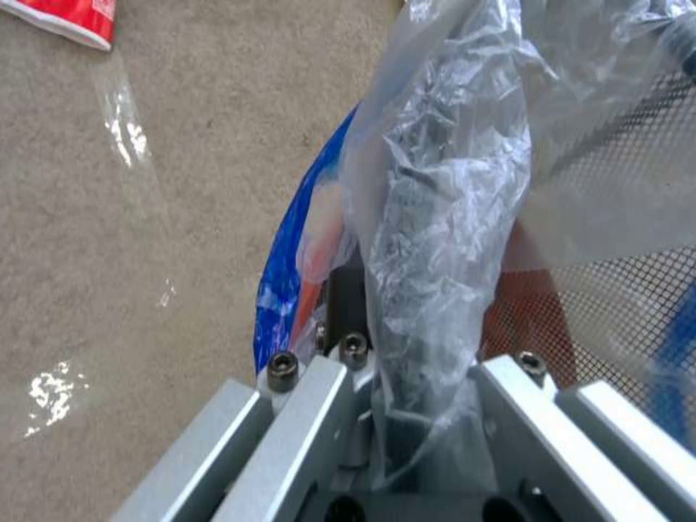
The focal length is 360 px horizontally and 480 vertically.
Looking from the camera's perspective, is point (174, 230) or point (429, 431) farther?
point (174, 230)

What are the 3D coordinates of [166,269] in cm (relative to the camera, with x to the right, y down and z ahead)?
(-22.4, 0.9, 43.4)

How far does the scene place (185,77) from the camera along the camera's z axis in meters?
0.528

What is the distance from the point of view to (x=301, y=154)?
558 millimetres

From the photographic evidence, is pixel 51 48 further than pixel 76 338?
Yes

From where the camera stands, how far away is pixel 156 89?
0.504 m

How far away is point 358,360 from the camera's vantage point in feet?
0.317

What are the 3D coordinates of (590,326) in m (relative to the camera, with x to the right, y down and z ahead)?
(0.146, 0.031, 0.212)

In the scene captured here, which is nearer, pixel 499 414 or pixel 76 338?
pixel 499 414

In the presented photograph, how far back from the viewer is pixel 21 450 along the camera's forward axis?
0.337 m

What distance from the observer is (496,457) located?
85 millimetres

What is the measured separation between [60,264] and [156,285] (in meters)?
0.101

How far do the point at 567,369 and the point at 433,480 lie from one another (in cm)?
16.4

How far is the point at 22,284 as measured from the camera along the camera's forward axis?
1.237 ft

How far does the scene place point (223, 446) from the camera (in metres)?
0.072

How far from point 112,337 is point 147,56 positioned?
31.5cm

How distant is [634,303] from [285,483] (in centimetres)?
22.1

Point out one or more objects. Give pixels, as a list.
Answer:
- liner (435, 218)
